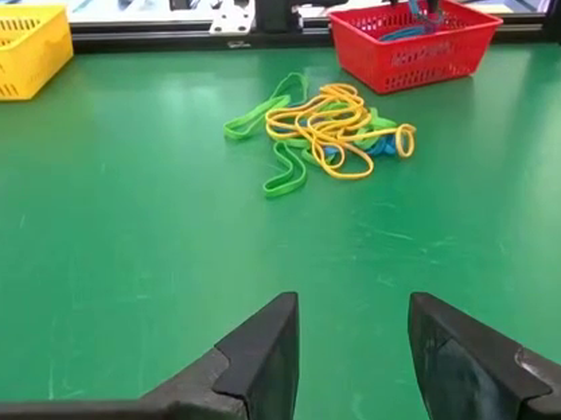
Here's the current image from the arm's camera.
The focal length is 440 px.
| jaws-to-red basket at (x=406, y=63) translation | 8.1 cm right, 7.1 cm up, 36.6 cm forward |
